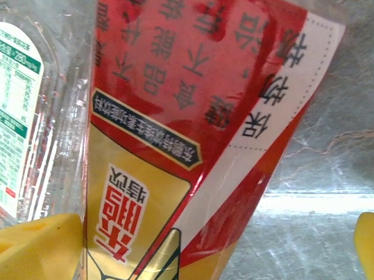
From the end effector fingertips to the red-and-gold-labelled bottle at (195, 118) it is 5 centimeters.
